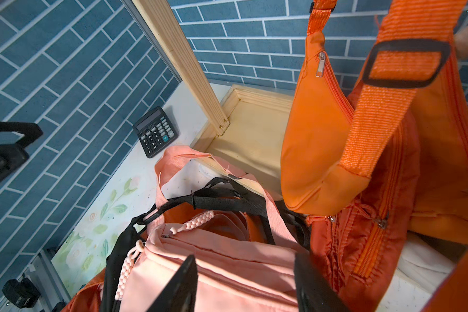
In a horizontally flipped print of this photo, which half, left or right, should you tell a friend to check for the orange strap near (381, 110)?

left

Which way in the image should the salmon-pink zip pouch near (218, 263) be dragged so it ends up nearer the orange strap near (381, 110), right or left?

right

Would the salmon-pink zip pouch near (218, 263) need a longer hook than the orange strap near (381, 110) to pull it in to the camera?

yes

